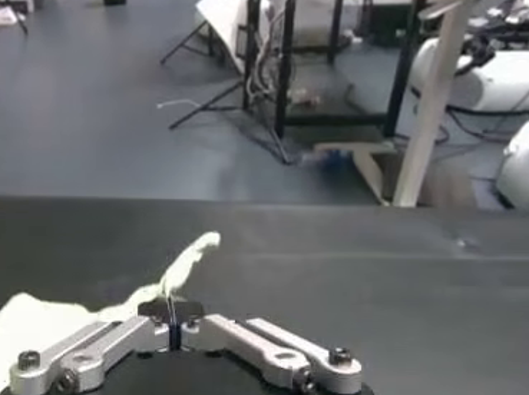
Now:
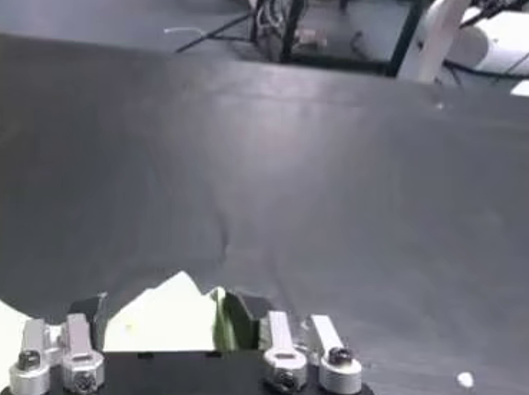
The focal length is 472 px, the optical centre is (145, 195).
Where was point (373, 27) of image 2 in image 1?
[364, 79]
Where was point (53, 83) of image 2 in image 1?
[12, 267]
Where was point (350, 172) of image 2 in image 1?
[370, 373]
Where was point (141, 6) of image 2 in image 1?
[132, 84]
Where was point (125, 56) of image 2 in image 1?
[94, 216]
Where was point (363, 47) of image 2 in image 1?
[357, 100]
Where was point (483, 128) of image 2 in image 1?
[522, 275]
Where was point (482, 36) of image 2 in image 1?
[476, 79]
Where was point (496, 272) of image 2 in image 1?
out of view
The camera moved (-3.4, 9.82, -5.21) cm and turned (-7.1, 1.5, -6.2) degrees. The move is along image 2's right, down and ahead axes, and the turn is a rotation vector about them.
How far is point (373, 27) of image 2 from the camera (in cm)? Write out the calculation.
Match in image 1: (364, 79)
Lens distortion: small
Without the rotation = (364, 79) rotated by (7.1, -1.5, 6.2) degrees = (371, 41)
Disparity in y = 41 − 27 = 14 px
Pixels from centre = 41 − 195 = -154 px
Depth = (focal length × move down − pixels from centre × move ahead) ÷ disparity = (472 × 9.82 − (-154) × (-5.21)) ÷ 14 = (4635.04 − 802.34) ÷ 14 = 3832.7 ÷ 14 = 273.8 cm
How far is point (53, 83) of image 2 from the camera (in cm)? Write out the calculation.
Match in image 1: (12, 267)
Lens distortion: small
Without the rotation = (12, 267) rotated by (7.1, -1.5, 6.2) degrees = (-4, 193)
Disparity in y = 193 − 83 = 110 px
Pixels from centre = 193 − 195 = -2 px
Depth = (focal length × move down − pixels from centre × move ahead) ÷ disparity = (472 × 9.82 − (-2) × (-5.21)) ÷ 110 = (4635.04 − 10.42) ÷ 110 = 4624.62 ÷ 110 = 42.0 cm
